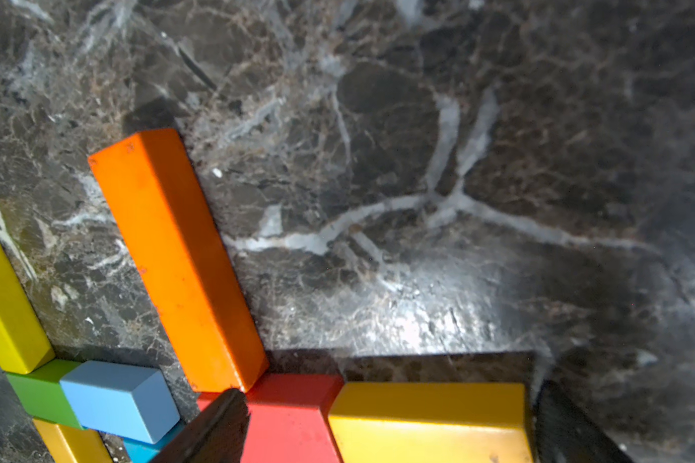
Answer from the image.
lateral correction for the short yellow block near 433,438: Right: 0.012 m
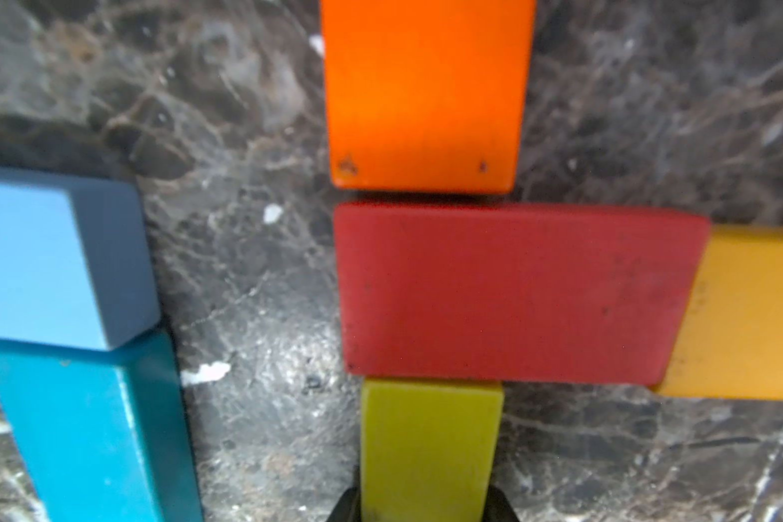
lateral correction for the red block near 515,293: Right: 0.016 m
